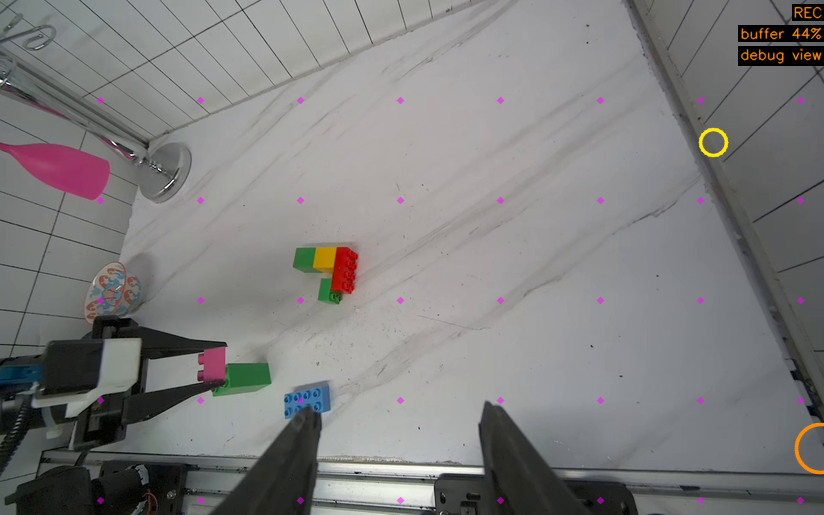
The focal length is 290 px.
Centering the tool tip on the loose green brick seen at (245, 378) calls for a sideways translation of 23cm to the left.
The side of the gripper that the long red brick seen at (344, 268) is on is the left.
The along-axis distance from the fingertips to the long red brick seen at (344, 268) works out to 32cm.
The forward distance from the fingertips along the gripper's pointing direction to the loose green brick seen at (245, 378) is 24cm.
